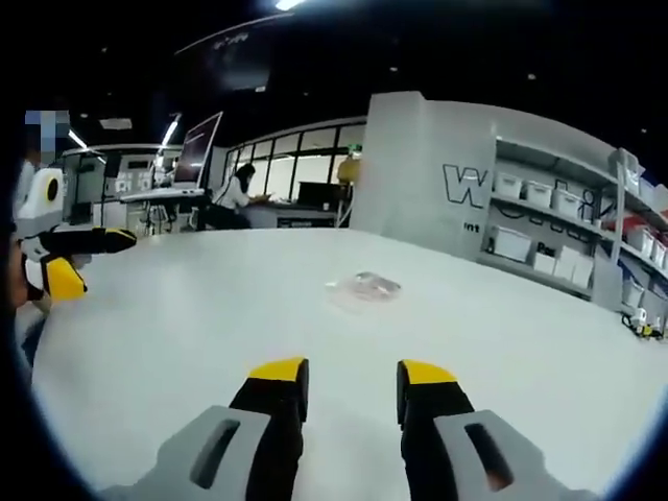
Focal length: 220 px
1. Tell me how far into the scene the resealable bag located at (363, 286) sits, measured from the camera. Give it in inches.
15.3in
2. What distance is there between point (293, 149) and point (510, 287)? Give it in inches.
192.2in
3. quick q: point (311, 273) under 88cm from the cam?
yes
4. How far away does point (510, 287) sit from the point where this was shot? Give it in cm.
55.0cm
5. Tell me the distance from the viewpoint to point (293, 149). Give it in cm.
436.1cm
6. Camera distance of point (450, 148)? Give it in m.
2.295m
